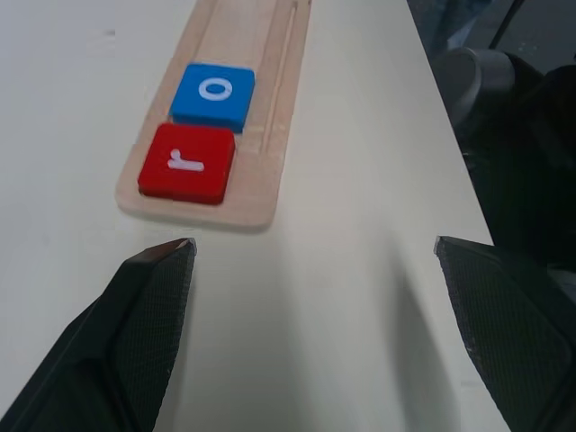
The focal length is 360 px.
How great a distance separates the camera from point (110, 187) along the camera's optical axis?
5.32 inches

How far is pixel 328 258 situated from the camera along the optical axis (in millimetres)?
129

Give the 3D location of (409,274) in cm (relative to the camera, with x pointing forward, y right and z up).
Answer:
(12.9, 4.4, -2.1)

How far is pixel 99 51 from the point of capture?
0.564ft

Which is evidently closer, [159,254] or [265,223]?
[159,254]

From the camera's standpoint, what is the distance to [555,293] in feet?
0.220

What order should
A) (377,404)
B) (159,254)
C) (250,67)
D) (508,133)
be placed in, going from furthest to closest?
(508,133) > (250,67) > (377,404) > (159,254)

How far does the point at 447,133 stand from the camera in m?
0.166

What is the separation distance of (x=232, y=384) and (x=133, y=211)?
7.0cm

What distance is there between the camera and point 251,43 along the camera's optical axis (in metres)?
0.180

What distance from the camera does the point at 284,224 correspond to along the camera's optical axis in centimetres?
13.3

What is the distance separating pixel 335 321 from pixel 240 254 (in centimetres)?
4.0

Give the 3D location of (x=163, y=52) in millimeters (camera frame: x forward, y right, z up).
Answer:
(173, -62, 81)

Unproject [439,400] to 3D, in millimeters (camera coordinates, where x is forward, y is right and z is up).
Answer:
(110, 47, -57)

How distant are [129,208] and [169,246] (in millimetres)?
47

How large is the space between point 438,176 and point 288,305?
0.283 feet

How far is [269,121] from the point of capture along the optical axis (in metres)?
0.154

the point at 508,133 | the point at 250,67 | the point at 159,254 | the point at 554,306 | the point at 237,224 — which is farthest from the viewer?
the point at 508,133

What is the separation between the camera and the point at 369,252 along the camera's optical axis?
13.2 centimetres

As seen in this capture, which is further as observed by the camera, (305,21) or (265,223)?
(305,21)

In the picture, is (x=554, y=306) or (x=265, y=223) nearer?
(x=554, y=306)

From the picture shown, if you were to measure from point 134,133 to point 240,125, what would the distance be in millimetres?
46

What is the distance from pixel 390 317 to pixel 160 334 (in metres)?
0.077
